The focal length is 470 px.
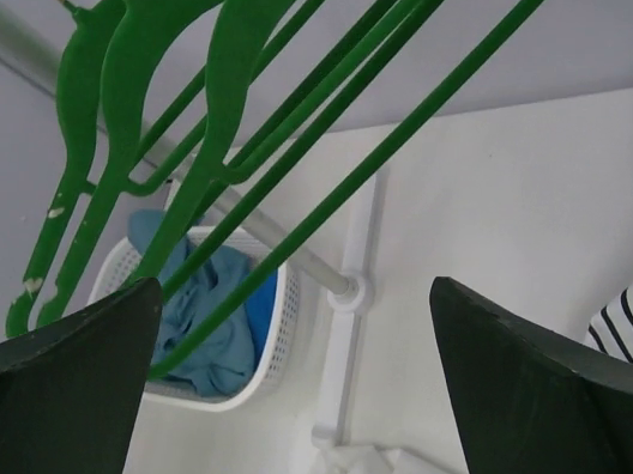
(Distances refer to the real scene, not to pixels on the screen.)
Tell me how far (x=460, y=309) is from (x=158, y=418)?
0.674 metres

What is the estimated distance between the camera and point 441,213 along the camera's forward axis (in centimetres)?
61.3

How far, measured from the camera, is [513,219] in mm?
567

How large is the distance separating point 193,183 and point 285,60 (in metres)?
0.485

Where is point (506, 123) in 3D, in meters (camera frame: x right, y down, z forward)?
(0.252, -0.150, 0.621)

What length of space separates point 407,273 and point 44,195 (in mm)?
582

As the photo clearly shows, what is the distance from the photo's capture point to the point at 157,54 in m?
0.209

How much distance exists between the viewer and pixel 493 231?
573 mm

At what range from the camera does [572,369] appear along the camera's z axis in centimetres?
8.1

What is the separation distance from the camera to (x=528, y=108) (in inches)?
24.20

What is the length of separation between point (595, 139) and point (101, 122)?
1.805ft

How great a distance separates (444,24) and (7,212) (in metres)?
0.665

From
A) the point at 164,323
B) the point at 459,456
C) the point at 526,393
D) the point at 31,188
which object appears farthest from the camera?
the point at 31,188

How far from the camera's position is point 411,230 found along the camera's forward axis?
0.624 metres

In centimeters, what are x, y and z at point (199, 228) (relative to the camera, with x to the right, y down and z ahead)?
(-17.1, -1.3, 68.5)

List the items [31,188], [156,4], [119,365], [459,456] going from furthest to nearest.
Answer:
[31,188], [459,456], [156,4], [119,365]

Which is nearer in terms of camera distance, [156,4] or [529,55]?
[156,4]

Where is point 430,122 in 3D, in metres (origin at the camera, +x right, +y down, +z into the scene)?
(0.165, -0.166, 0.676)

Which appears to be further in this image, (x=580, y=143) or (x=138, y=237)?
(x=138, y=237)

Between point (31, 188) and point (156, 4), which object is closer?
point (156, 4)

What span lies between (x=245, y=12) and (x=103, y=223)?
0.465 ft

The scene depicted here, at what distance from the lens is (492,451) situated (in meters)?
0.105

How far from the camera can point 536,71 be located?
1.878 ft
